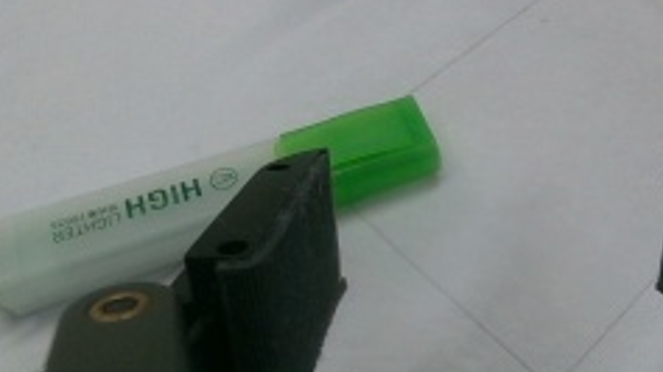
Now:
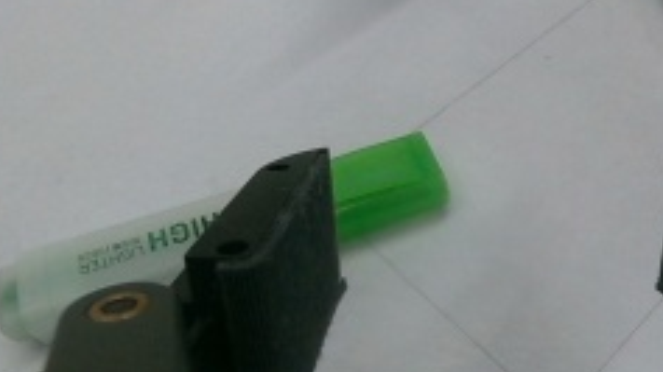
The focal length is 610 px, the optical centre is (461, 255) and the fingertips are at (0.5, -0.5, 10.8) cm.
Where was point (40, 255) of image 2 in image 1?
[12, 224]
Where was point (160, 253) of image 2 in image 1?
[138, 220]
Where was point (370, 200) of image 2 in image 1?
[356, 166]
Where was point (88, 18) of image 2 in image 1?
out of view
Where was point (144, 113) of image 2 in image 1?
[123, 78]
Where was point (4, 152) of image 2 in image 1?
out of view
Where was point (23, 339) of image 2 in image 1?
out of view
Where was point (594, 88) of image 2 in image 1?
[593, 52]
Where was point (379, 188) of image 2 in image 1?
[367, 154]
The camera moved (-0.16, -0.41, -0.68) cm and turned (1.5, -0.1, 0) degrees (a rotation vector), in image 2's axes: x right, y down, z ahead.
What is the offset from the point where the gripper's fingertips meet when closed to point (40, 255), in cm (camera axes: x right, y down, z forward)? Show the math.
Match in image 1: (12, 224)
Lens distortion: small
Without the rotation = (12, 224) rotated by (-1.5, 0.1, 0) degrees = (14, 240)
Parallax in x = 14 − 40 = -26 px
Pixels from centre = 14 − 461 = -447 px
Depth = (focal length × move right − pixels from centre × move ahead) ÷ parallax = (610 × (-0.16) − (-447) × (-0.68)) ÷ (-26) = (-97.6 − 303.96) ÷ (-26) = -401.56 ÷ (-26) = 15.4 cm
Right of the camera = (x − centre x) × depth ÷ focal length = (40 − 461) × 15.4 ÷ 610 = -10.6 cm
Down from the camera = (y − centre y) × depth ÷ focal length = (255 − 255) × 15.4 ÷ 610 = 0.0 cm
Offset = (right, down, depth) − fingertips = (-10.6, 0.0, 15.4) − (0.5, -0.5, 10.8) = (-11.1, 0.5, 4.6) cm
Would the fingertips close on that exact spot? no
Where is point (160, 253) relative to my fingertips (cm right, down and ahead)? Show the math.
Match in image 1: (138, 220)
Lens distortion: small
Without the rotation = (138, 220) rotated by (-1.5, 0.1, 0) degrees = (140, 236)
Parallax in x = 140 − 160 = -20 px
Pixels from centre = 140 − 461 = -321 px
Depth = (focal length × move right − pixels from centre × move ahead) ÷ parallax = (610 × (-0.16) − (-321) × (-0.68)) ÷ (-20) = (-97.6 − 218.28) ÷ (-20) = -315.88 ÷ (-20) = 15.8 cm
Right of the camera = (x − centre x) × depth ÷ focal length = (160 − 461) × 15.8 ÷ 610 = -7.8 cm
Down from the camera = (y − centre y) × depth ÷ focal length = (253 − 255) × 15.8 ÷ 610 = -0.1 cm
Offset = (right, down, depth) − fingertips = (-7.8, -0.1, 15.8) − (0.5, -0.5, 10.8) = (-8.3, 0.4, 5.0) cm
Would the fingertips close on that exact spot? no
